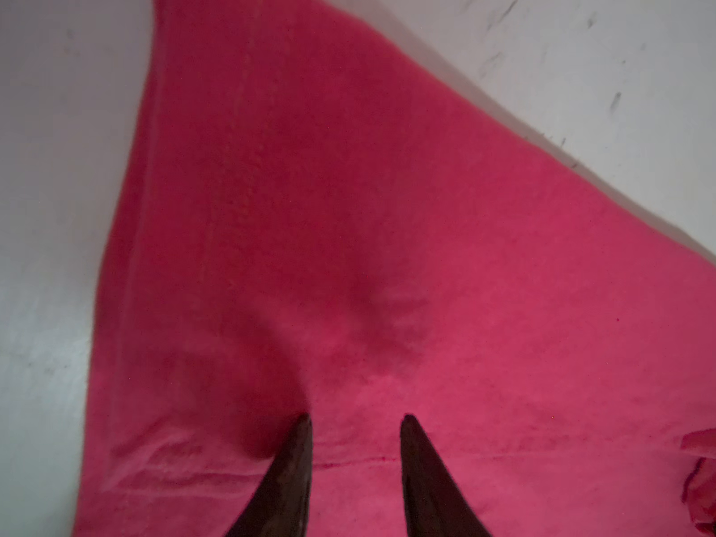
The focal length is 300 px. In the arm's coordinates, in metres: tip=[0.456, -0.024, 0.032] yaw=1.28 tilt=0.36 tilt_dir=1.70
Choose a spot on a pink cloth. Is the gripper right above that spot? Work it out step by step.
Pink cloth: pixel (361, 263)
Where the gripper would land: (341, 408)
Error right in the picture ~ 0.008 m
Error up in the picture ~ 0.048 m
Picture right, in the arm's axes = (cos(yaw), sin(yaw)) = (cos(1.28), sin(1.28)) = (0.287, 0.958)
Picture up, in the arm's axes = (-sin(yaw), cos(yaw)) = (-0.958, 0.287)
Move = error right * picture right + error up * picture up = 0.008 * (0.287, 0.958) + 0.048 * (-0.958, 0.287) = (-0.044, 0.021) m
New position = tip + move = (0.456, -0.024) + (-0.044, 0.021) = (0.412, -0.003) m
Distance to move = sqrt((-0.044)**2 + 0.021**2) = 0.049 m
Lined up (within 0.02 m)? 0.049 >= 0.02, so no
